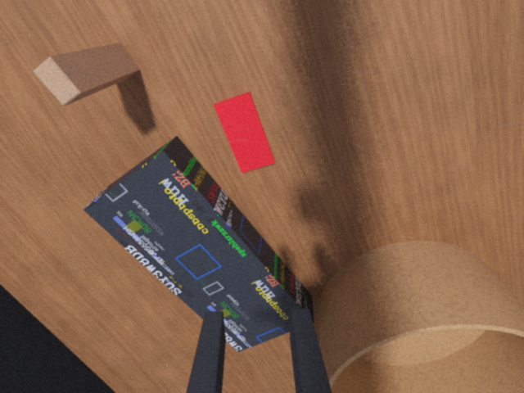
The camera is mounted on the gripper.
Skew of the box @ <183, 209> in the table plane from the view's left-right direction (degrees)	55
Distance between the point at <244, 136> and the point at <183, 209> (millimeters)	80
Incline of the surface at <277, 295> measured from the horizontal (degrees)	0
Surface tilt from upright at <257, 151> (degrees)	90
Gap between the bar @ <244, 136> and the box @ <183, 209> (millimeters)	27
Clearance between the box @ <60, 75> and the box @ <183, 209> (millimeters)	58
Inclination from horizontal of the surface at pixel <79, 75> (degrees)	90
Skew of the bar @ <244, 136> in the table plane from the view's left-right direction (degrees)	71
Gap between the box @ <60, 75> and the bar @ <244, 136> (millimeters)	63
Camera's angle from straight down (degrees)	30
